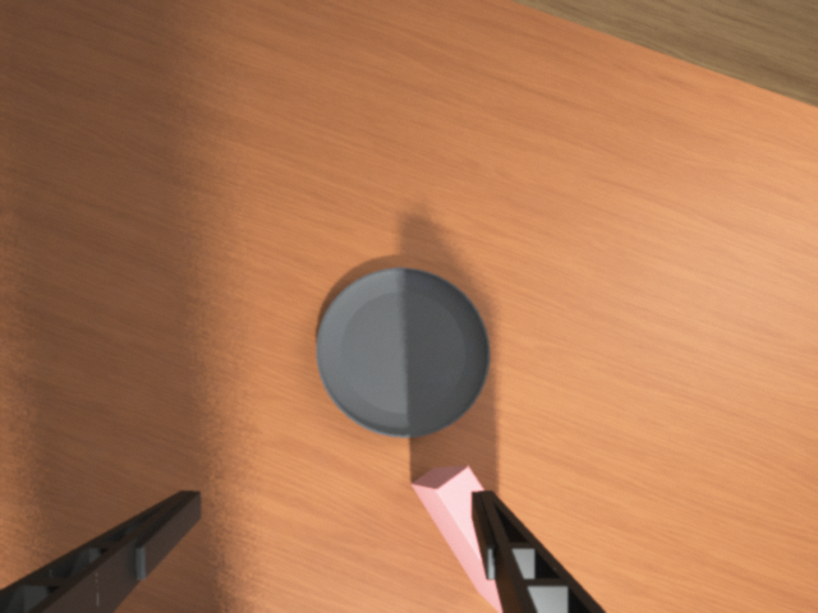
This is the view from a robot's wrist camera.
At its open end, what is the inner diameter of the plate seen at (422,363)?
about 0.144 m
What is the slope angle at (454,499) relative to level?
about 1°
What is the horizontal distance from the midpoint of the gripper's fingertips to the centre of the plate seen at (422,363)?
about 0.114 m
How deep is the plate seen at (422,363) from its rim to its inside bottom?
about 0.008 m
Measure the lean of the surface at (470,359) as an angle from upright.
about 75°
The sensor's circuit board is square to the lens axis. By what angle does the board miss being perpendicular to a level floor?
about 70°
